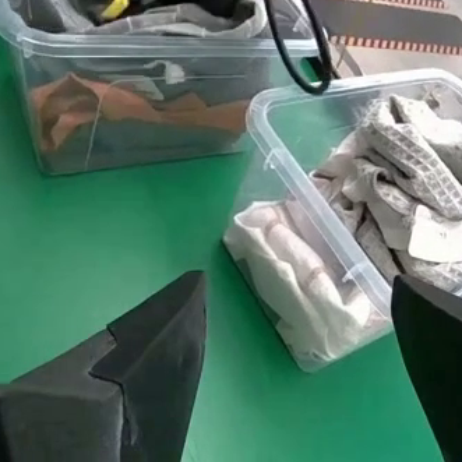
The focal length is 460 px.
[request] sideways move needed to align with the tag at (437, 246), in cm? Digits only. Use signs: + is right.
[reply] 8.2
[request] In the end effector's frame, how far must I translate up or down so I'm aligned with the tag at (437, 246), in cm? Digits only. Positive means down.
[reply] 4.4
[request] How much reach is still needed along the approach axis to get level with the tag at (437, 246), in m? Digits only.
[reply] 0.118
